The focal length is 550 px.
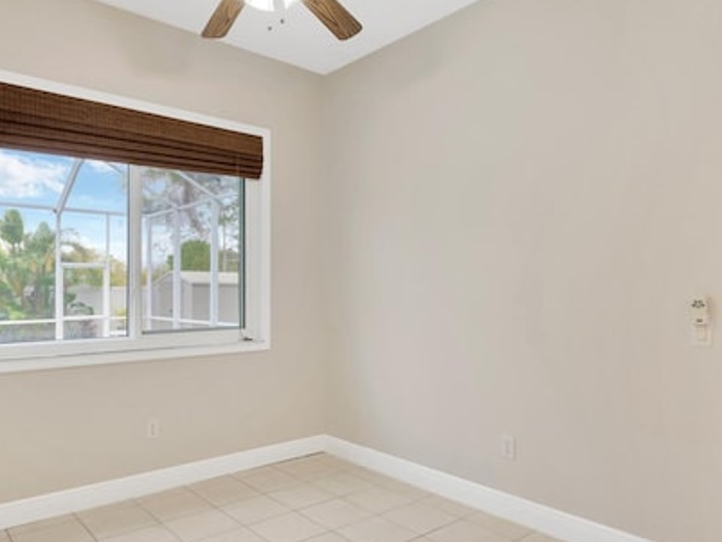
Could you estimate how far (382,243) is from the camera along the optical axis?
3790mm

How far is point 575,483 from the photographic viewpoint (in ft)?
9.08

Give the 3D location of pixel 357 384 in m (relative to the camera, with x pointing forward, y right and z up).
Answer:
(3.97, -0.04, -0.82)

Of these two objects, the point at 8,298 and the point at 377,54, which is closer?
the point at 8,298

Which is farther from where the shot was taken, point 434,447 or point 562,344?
point 434,447

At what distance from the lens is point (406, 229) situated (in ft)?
11.9

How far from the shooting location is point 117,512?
2.96 m

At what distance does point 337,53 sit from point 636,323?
2.59 m

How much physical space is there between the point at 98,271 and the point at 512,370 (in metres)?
2.51

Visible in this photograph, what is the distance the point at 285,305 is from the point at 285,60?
5.79ft

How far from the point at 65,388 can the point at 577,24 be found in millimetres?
3267

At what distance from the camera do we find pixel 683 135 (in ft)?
8.08

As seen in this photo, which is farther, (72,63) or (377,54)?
(377,54)

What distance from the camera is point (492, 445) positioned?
10.2 ft

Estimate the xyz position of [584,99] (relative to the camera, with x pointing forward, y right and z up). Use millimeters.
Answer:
(2786, 1069, 822)

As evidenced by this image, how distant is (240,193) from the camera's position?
3.99m

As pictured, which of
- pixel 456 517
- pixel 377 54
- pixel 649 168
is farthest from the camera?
pixel 377 54

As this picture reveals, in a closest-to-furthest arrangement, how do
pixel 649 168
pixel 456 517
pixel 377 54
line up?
pixel 649 168, pixel 456 517, pixel 377 54

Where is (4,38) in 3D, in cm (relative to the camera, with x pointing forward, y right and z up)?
(279, -186, 120)

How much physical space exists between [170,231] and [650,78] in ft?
9.38

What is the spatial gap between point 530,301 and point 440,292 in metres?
0.60

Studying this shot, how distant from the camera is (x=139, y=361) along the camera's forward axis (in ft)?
10.6

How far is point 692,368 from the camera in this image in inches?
95.0
